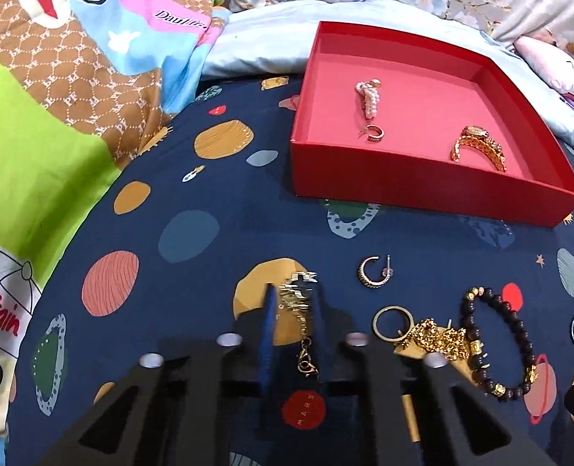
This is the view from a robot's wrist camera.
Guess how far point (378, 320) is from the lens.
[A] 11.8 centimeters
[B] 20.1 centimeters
A
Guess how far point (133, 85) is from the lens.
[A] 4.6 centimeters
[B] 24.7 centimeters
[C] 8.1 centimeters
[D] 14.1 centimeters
B
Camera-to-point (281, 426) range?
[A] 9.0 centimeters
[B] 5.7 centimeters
A
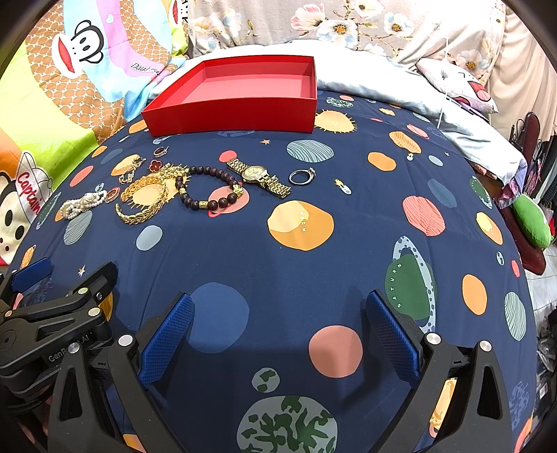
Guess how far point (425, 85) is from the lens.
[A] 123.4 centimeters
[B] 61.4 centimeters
B
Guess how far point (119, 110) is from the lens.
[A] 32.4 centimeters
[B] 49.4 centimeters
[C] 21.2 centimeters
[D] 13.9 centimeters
A
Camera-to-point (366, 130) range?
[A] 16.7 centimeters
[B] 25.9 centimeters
B
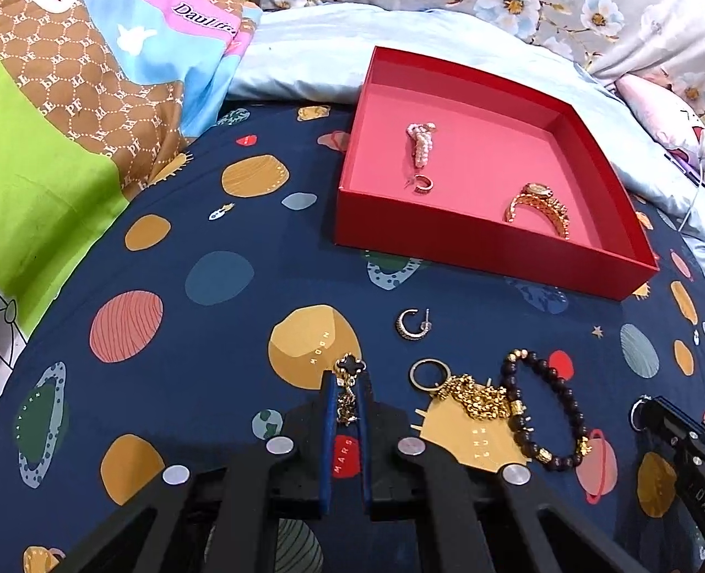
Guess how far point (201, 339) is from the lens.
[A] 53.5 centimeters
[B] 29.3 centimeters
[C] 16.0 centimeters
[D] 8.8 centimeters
C
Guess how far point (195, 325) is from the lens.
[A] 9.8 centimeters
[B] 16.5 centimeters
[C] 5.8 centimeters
B
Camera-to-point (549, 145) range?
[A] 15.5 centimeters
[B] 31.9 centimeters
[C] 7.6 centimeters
B
